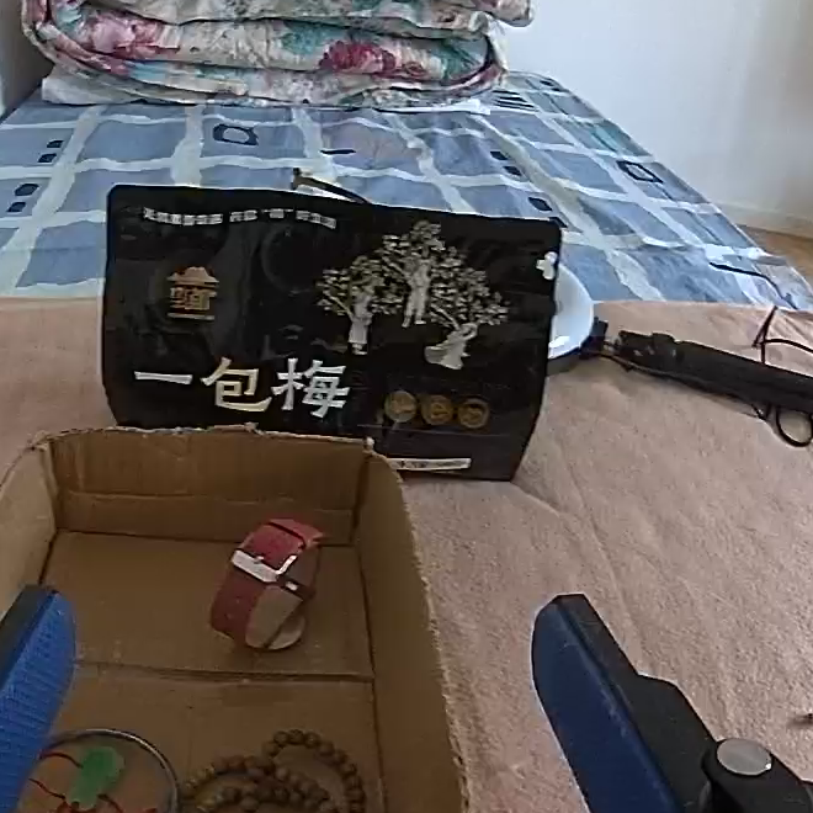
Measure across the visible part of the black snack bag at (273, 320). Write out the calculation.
Real size ≈ 23.4 cm
Opposite edges: (101, 299), (548, 355)
Size in pixels = √((548 − 101)² + (355 − 299)²) = 450 px
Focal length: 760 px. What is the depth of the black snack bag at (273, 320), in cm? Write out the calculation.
Depth = focal length × real size / size in pixels = 760 × 23.4 / 450 = 39.5 cm
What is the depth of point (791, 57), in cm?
145.3
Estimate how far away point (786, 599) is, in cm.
35.4
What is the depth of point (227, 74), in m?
1.023
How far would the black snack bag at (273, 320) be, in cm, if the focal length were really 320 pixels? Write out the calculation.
Depth = focal length × real size / size in pixels = 320 × 23.4 / 450 = 16.6 cm
